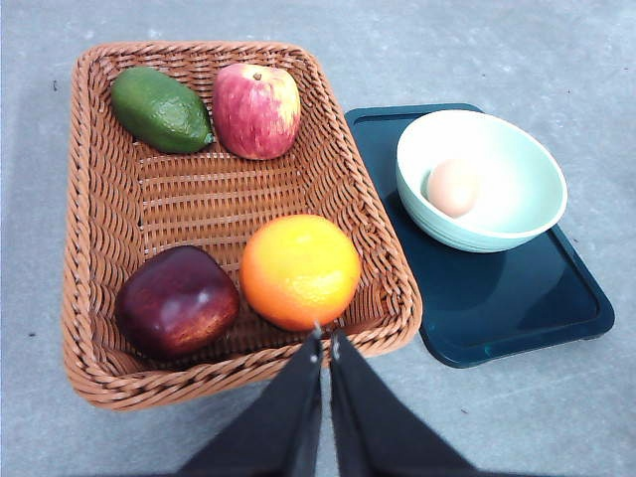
How far is the point at x=501, y=307 from me, looking through this camera in centimeters? Just the number.
35.4
Report the depth value at the point at x=335, y=273. (in centimeters) Just the number.
26.7
Can you tell how far the point at x=95, y=302 is from the camera in centimeters? Just the number.
25.0
